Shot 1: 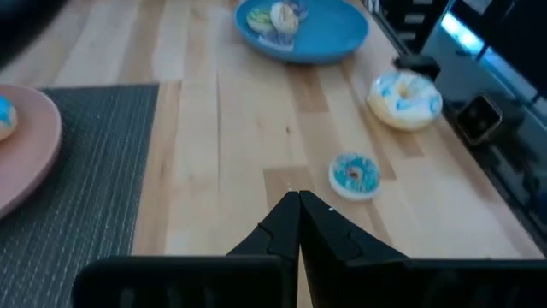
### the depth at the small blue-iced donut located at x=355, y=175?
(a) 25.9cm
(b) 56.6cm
a

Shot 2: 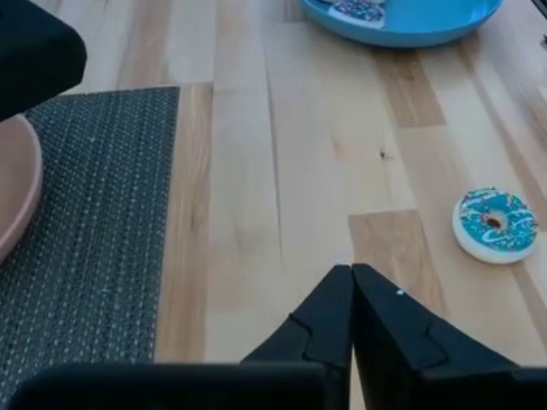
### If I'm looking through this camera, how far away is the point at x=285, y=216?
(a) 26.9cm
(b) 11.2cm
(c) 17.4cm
a

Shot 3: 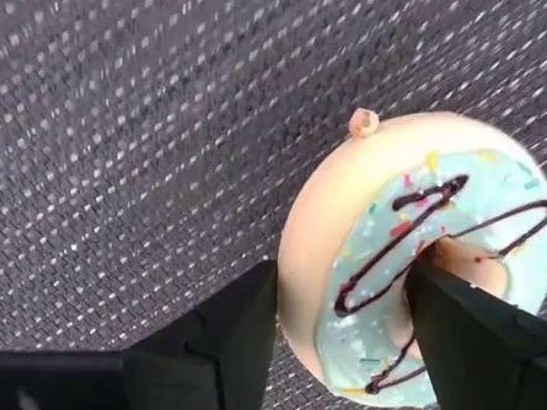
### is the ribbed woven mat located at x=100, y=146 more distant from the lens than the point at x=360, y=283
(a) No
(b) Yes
b

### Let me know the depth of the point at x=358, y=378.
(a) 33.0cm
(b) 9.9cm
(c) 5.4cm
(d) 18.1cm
b

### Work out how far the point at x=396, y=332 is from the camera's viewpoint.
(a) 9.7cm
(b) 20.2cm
a

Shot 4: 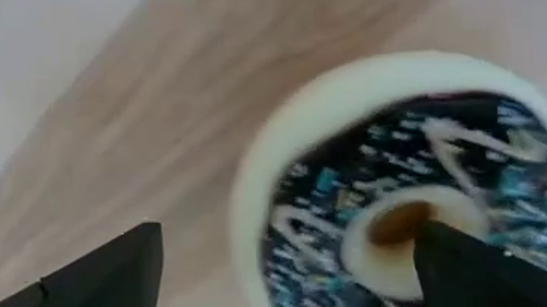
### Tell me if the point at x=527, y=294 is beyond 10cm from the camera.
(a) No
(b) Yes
a

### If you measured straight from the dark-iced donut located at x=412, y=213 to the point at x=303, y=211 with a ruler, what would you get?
2.3cm

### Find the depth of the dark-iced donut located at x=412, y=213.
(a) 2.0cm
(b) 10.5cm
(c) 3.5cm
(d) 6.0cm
b

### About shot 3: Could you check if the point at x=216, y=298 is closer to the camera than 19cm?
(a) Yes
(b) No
a

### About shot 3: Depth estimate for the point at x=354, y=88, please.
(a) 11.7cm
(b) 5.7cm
a

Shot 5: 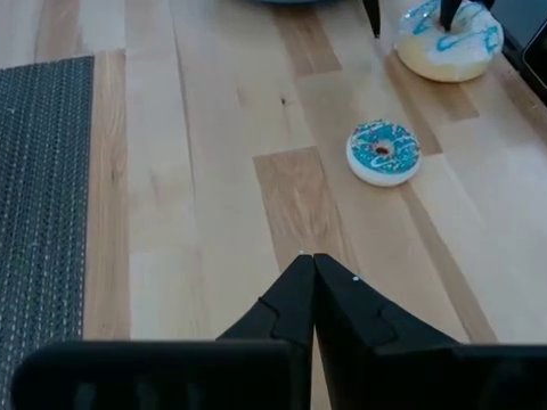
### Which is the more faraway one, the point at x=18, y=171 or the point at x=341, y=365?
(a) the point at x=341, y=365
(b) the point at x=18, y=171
b

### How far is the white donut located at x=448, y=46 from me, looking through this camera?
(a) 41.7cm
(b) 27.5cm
b

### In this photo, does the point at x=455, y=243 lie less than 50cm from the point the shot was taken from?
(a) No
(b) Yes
b

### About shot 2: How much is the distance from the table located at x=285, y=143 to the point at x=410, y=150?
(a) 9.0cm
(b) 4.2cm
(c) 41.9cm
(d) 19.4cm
a

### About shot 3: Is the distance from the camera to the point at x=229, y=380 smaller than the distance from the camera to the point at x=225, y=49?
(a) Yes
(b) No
a

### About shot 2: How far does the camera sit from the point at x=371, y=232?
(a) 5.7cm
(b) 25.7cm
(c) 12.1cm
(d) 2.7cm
b

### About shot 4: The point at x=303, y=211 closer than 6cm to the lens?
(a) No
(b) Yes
a

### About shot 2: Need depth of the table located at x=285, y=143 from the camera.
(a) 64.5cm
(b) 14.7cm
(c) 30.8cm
c

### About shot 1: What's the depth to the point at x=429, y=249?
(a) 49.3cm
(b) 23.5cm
b

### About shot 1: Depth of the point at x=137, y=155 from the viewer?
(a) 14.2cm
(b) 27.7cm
b

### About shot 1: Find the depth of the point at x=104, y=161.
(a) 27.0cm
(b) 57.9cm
a

